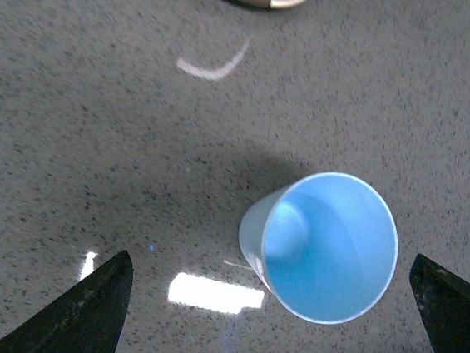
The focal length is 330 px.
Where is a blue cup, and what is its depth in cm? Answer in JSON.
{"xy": [318, 239], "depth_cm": 23.9}
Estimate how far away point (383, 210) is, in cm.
17.4
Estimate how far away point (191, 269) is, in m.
0.233
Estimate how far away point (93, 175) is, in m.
0.216
